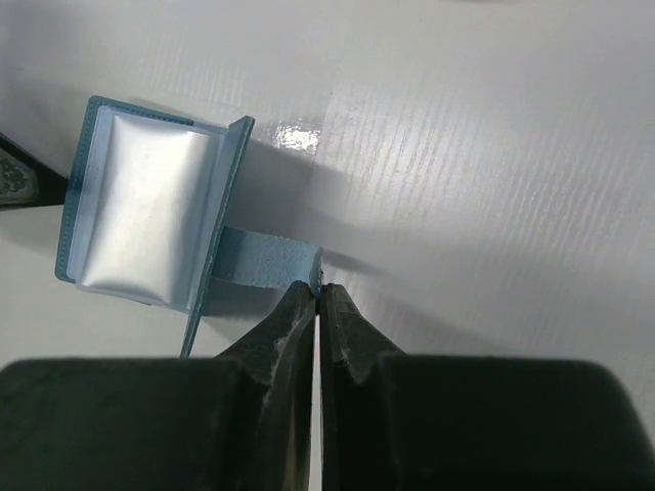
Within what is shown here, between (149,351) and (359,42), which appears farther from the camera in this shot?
(149,351)

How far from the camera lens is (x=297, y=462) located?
69mm

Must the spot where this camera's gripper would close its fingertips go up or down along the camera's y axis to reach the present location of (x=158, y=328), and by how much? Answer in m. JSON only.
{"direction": "down", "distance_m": 0.031}

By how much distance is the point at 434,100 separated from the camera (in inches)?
7.02

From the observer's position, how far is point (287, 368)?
71 millimetres

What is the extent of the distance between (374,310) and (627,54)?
0.145 m

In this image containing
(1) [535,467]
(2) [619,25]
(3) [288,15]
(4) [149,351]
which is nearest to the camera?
(1) [535,467]

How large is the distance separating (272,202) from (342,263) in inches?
1.87

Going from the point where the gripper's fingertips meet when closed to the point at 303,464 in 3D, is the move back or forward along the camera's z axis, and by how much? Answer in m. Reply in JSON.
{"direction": "back", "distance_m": 0.069}

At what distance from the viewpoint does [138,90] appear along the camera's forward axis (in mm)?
230

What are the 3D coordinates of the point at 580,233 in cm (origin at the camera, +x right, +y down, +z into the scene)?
(10.4, -0.4, 16.1)

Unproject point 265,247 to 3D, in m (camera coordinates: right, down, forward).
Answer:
(-0.023, 0.002, 0.159)

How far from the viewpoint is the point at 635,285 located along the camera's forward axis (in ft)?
0.510

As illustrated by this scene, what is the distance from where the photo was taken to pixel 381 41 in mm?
185

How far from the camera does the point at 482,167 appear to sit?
0.566 ft

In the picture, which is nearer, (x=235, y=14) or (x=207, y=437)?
(x=207, y=437)

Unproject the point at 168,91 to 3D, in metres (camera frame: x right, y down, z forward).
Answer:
(-0.088, -0.085, 0.223)

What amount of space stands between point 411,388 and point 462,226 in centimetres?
15.5

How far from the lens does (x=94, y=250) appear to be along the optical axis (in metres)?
0.210

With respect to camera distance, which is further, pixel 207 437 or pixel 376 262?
pixel 376 262

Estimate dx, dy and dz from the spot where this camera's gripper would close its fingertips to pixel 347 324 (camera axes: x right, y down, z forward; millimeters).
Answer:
(8, 2, -50)

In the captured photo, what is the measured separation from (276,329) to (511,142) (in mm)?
132

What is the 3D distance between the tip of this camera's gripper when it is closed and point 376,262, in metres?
0.048

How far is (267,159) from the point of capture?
20.5cm

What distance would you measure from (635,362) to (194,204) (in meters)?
0.203

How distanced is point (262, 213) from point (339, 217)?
0.134ft

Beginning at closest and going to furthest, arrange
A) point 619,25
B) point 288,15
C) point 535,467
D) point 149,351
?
point 535,467, point 619,25, point 288,15, point 149,351
